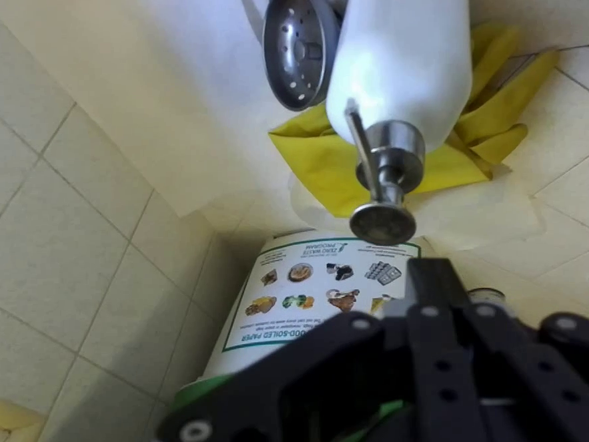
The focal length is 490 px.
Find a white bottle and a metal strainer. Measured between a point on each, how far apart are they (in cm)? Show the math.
White bottle: at (401, 71), depth ≈ 22.5 cm
Metal strainer: at (300, 21), depth ≈ 33.9 cm
Difference in the image plane ≈ 9.3 cm
Depth difference = 33.9 − 22.5 = 11.4 cm
Total distance = √(difference in the image plane² + depth difference²) = √(9.3² + 11.4²) = 14.7 cm
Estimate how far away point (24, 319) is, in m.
0.35
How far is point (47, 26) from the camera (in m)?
0.35
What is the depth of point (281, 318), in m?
0.47
